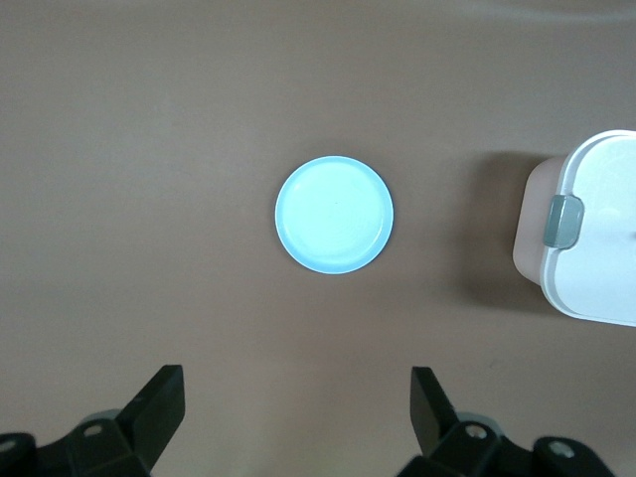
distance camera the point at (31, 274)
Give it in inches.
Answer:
25.2
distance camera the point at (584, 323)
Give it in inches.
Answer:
25.5
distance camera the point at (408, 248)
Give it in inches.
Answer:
24.9
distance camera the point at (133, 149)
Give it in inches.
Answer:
24.1
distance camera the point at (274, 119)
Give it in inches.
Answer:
23.8
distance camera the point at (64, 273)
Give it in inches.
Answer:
25.2
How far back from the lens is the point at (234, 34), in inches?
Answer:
23.2
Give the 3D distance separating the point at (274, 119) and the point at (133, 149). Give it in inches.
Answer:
9.1
